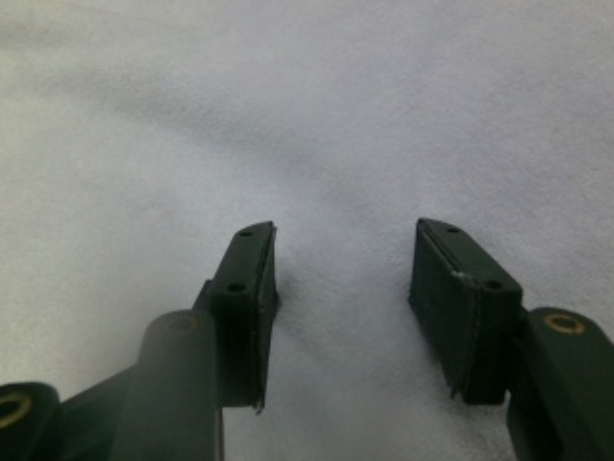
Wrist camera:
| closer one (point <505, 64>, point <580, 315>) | point <580, 315> |
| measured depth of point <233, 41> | 185 mm |
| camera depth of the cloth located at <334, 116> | 161 mm |
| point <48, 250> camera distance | 169 mm |
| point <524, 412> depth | 67 mm |
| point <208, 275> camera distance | 143 mm |
